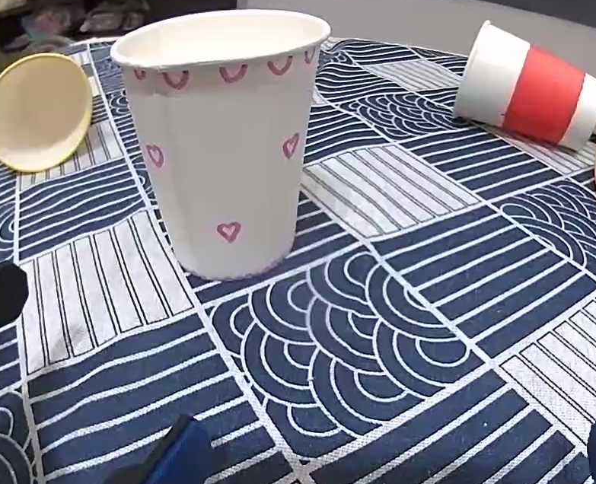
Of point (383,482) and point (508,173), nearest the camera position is point (383,482).
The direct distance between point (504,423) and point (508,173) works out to 16.6cm.
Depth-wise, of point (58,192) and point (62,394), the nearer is point (62,394).
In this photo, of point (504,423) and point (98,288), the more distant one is point (98,288).
